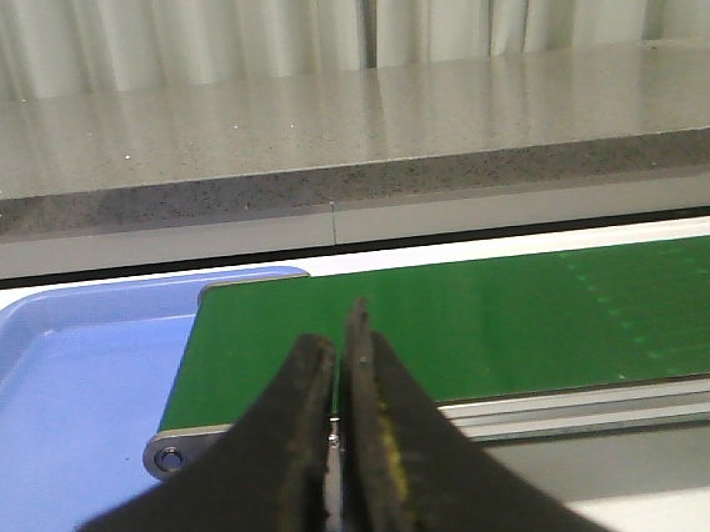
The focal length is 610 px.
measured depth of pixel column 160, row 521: 0.06 m.
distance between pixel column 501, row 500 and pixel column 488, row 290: 0.34 m.
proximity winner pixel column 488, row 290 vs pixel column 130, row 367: Pixel column 488, row 290.
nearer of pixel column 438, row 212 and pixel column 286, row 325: Pixel column 286, row 325.
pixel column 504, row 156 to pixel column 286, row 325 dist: 0.32 m.
